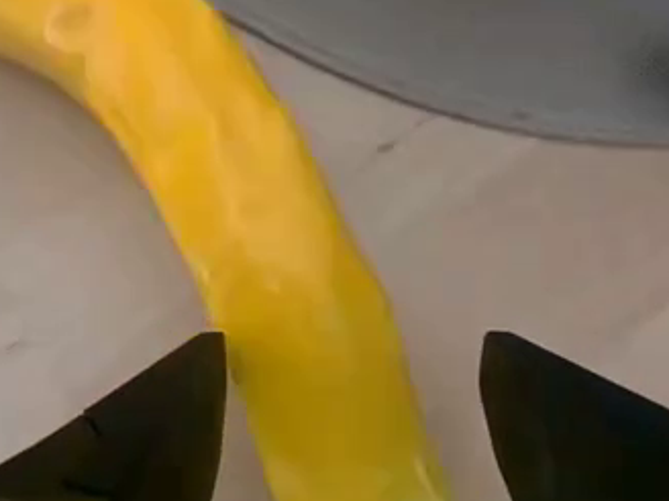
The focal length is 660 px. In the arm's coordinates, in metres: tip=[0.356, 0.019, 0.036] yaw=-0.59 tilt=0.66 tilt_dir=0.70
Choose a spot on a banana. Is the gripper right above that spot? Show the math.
Banana: at (180, 168)
Spot straight below the gripper: (335, 371)
Error right in the image ≈ -0.028 m
Error up in the image ≈ 0.037 m
Image right, in the arm's axes = (cos(yaw), sin(yaw)) = (cos(-0.59), sin(-0.59)) = (0.831, -0.556)
Image up, in the arm's axes = (-sin(yaw), cos(yaw)) = (0.556, 0.831)
Move = error right × image right + error up × image up = -0.028 × (0.831, -0.556) + 0.037 × (0.556, 0.831) = (-0.003, 0.046) m
New position = tip + move = (0.356, 0.019) + (-0.003, 0.046) = (0.353, 0.065) m
Distance to move = √((-0.003)² + 0.046²) = 0.046 m
Lined up (within 0.02 m)? 0.046 ≥ 0.02, so no
